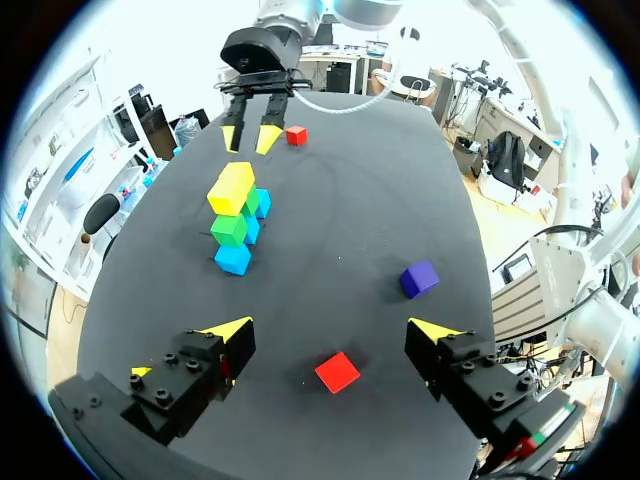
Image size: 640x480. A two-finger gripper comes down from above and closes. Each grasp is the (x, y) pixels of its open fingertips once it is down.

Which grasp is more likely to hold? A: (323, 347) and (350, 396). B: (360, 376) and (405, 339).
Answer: A

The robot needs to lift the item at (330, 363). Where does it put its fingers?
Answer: [[314, 386], [357, 357]]

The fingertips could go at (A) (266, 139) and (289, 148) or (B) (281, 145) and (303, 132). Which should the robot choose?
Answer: B

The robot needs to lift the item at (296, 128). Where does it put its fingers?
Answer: [[281, 141], [311, 137]]

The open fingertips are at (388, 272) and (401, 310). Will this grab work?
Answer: No

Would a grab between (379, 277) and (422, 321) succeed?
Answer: No

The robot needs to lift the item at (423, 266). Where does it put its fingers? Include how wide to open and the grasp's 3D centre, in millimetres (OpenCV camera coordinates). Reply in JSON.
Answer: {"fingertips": [[394, 263], [436, 303]], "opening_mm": 72, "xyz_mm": [102, 46, 232]}

